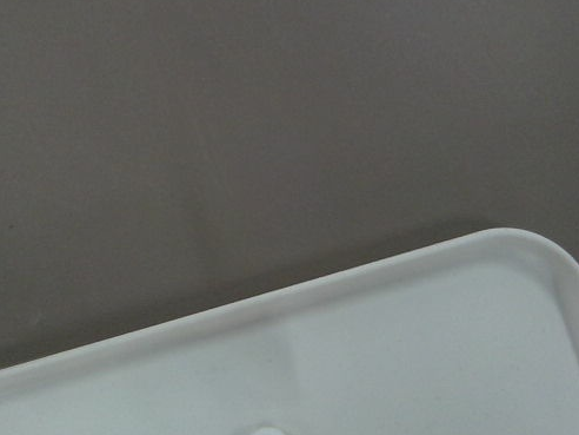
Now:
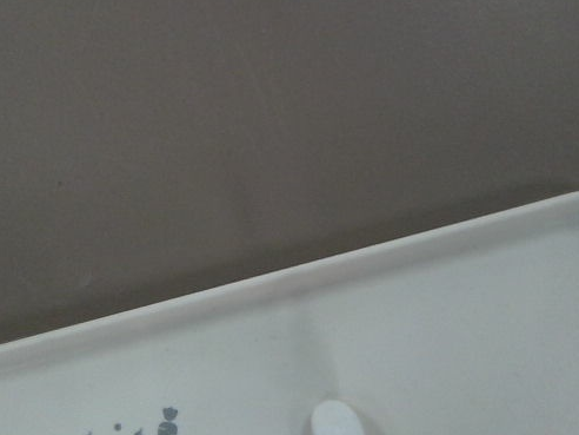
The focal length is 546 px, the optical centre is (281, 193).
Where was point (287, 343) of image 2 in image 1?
[227, 375]
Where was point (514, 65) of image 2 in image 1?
[436, 111]
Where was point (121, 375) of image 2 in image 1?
[70, 409]
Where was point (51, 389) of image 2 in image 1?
[3, 424]
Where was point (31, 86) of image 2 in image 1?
out of view
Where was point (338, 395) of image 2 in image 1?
[274, 422]
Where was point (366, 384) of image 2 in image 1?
[300, 411]
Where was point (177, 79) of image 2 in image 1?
[123, 126]
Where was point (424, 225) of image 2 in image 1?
[353, 261]
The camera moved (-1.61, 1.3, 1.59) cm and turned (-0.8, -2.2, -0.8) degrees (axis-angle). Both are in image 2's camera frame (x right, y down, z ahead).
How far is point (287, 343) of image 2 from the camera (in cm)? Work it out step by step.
Same point in image 1: (227, 375)
Lens distortion: small
Corrected for the turn = (227, 375) rotated by (0.8, 2.2, 0.8) degrees = (246, 365)
Shift in x = 246 − 287 = -41 px
Pixels from centre = 246 − 281 = -35 px
Depth = (focal length × move right − pixels from centre × move ahead) ÷ shift = (546 × (-1.61) − (-35) × 1.59) ÷ (-41) = (-879.06 − (-55.65)) ÷ (-41) = -823.41 ÷ (-41) = 20.1 cm
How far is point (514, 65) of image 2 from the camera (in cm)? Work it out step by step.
Same point in image 1: (436, 111)
Lens distortion: small
Corrected for the turn = (436, 111) rotated by (0.8, 2.2, 0.8) degrees = (460, 105)
Shift in x = 460 − 514 = -54 px
Pixels from centre = 460 − 281 = 179 px
Depth = (focal length × move right − pixels from centre × move ahead) ÷ shift = (546 × (-1.61) − 179 × 1.59) ÷ (-54) = (-879.06 − 284.61) ÷ (-54) = -1163.67 ÷ (-54) = 21.5 cm
